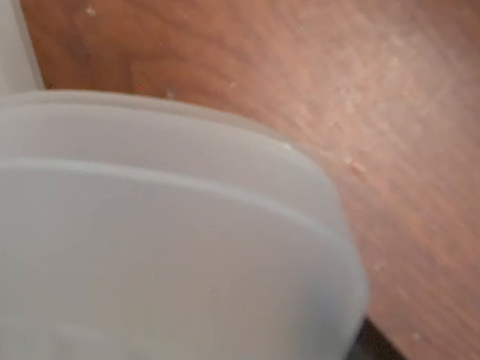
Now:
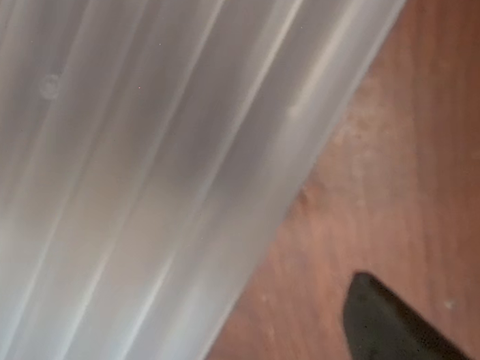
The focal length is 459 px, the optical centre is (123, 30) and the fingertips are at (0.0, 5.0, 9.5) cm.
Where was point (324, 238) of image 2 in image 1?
[392, 190]
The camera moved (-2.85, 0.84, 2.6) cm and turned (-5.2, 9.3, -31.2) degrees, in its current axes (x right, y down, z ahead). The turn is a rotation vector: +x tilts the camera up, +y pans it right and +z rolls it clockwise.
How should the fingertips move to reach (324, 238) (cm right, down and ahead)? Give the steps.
Match in image 1: (392, 190)
Lens distortion: small
Without the rotation = (392, 190) rotated by (5.2, -9.3, 31.2) degrees = (199, 224)
Shift in x = 199 − 324 = -125 px
Pixels from centre = 199 − 123 = 76 px
Depth = (focal length × move right − pixels from centre × move ahead) ÷ shift = (459 × (-2.85) − 76 × 2.6) ÷ (-125) = (-1308.15 − 197.6) ÷ (-125) = -1505.75 ÷ (-125) = 12.0 cm
Right of the camera ≈ 5.3 cm
Down from the camera ≈ 5.1 cm
From the fingertips = (right, down, depth) − fingertips = (5.3, 5.1, 12.0) − (0.0, 5.0, 9.5) = (5.3, 0.1, 2.5) cm
Between the fingers? no
